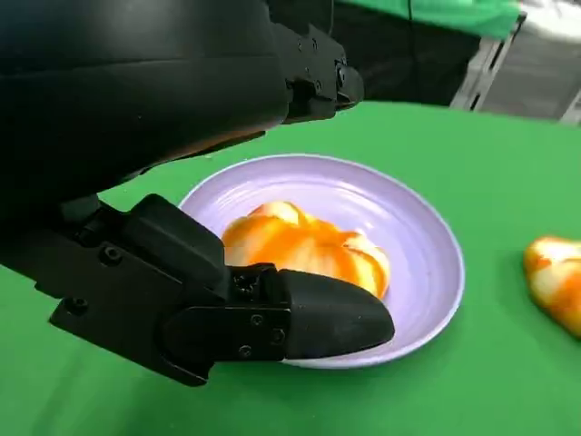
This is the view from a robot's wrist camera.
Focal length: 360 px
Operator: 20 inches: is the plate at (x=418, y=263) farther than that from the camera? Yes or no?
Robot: no
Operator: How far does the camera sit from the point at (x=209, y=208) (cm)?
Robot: Estimated at 27.0 centimeters.
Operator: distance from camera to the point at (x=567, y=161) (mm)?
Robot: Maybe 441 millimeters.
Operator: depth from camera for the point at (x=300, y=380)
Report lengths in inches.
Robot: Looks like 7.8 inches.
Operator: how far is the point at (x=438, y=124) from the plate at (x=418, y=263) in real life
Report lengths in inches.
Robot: Approximately 11.4 inches.
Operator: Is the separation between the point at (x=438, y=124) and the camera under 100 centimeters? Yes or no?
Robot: yes
